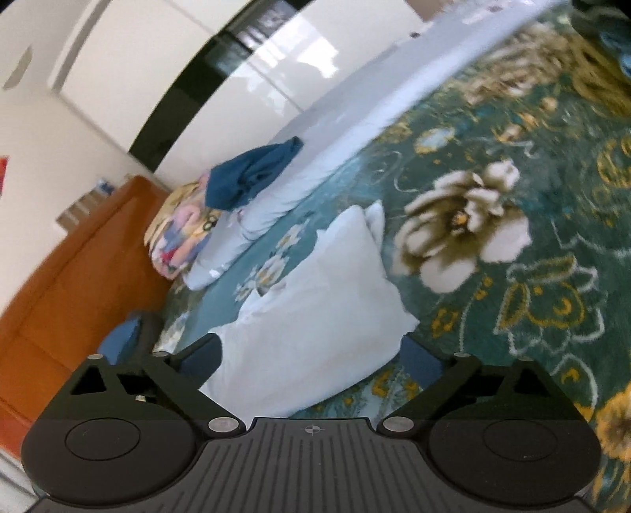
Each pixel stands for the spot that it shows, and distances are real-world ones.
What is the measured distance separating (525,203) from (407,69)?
0.55 meters

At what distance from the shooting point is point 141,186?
5.211 ft

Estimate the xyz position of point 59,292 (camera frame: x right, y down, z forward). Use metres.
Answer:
(-1.025, 0.089, 0.866)

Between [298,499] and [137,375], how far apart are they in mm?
61

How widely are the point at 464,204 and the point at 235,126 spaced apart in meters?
1.83

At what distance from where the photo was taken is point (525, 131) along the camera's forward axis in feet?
0.75

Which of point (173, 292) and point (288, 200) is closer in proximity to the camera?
point (288, 200)

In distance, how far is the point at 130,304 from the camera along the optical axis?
1.11 m

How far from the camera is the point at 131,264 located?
1220 mm

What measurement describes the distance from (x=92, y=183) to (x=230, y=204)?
1.28m

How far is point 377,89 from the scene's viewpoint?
625 millimetres

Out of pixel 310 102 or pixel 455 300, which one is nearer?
pixel 455 300

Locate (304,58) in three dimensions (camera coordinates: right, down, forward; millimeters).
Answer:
(-49, -1281, 1454)

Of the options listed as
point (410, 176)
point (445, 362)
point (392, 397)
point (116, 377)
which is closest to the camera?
point (116, 377)

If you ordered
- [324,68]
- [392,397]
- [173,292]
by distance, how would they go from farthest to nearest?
[324,68], [173,292], [392,397]

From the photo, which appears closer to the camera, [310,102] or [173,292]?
[173,292]

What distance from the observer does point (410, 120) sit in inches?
18.60

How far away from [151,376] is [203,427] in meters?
0.03

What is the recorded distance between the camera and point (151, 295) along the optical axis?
48.04 inches

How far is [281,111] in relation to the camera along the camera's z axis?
1.67 metres

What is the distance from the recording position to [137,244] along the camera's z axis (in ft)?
4.30

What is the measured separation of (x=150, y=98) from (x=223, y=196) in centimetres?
144.2

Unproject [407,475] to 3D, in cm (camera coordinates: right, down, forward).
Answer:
(1.7, 3.7, 4.2)
